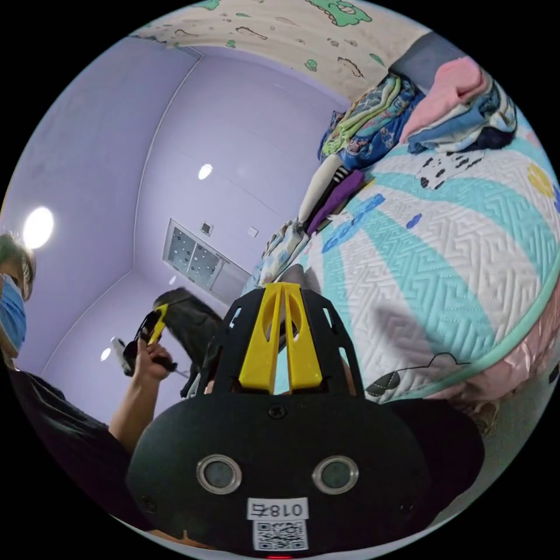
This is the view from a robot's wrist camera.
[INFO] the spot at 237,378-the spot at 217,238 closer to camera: spot at 237,378
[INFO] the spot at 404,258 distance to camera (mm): 211
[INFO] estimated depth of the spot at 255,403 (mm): 47
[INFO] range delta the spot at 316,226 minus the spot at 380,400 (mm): 607
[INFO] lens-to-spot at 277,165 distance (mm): 1567
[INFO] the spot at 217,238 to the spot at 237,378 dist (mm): 2412
